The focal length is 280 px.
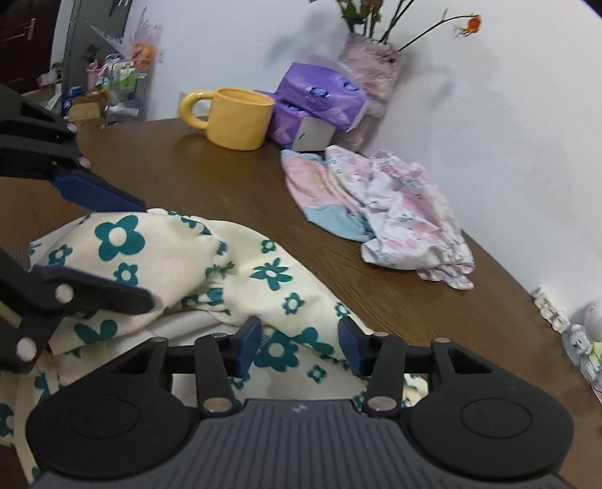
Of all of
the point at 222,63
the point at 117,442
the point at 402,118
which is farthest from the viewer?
the point at 222,63

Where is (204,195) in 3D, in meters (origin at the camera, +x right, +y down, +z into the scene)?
(-0.105, -0.064, 0.289)

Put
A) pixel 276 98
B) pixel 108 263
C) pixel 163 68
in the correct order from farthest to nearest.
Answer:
pixel 163 68 → pixel 276 98 → pixel 108 263

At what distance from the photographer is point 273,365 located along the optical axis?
6.69 inches

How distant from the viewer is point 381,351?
0.084 meters

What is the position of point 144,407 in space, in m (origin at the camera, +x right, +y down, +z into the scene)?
(-0.035, 0.034, 0.049)

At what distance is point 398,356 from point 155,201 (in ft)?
0.874

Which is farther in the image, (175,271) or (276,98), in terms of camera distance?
(276,98)

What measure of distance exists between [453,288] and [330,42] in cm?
63.1

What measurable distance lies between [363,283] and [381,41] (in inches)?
17.36

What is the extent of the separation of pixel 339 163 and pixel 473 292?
260 millimetres

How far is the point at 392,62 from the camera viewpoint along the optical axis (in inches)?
16.00

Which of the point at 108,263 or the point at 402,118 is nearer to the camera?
the point at 108,263

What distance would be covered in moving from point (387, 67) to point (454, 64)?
152 mm

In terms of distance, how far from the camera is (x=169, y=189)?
0.278 m

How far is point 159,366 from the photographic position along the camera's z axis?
0.227 feet

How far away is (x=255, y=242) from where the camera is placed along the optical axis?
0.636ft

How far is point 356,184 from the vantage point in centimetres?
34.1

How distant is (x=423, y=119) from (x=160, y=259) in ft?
1.846

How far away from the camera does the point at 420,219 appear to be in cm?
29.0

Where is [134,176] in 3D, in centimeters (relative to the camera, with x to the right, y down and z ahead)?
(-19.1, -9.0, 27.4)

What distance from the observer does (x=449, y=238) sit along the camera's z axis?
0.966ft
